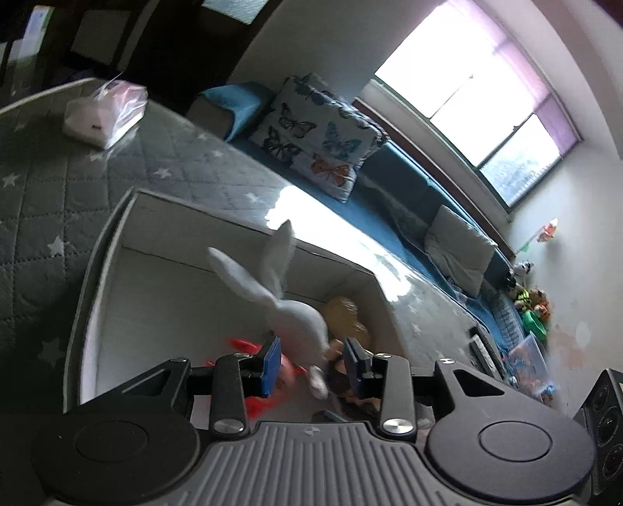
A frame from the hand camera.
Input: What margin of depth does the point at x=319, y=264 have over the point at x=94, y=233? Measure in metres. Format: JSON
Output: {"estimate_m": 0.09}
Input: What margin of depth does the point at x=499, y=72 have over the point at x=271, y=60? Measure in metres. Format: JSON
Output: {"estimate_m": 0.32}
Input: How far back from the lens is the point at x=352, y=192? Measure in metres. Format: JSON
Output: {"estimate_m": 1.69}
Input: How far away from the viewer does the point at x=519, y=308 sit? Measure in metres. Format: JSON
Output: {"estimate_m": 1.90}
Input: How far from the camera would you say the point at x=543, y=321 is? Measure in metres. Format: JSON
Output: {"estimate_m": 1.74}
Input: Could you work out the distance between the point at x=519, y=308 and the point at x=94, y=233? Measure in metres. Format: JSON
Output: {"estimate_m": 2.53}
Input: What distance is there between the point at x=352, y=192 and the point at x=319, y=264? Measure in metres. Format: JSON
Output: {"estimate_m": 1.48}
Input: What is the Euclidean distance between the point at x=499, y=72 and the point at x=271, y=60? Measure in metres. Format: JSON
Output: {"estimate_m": 2.06}
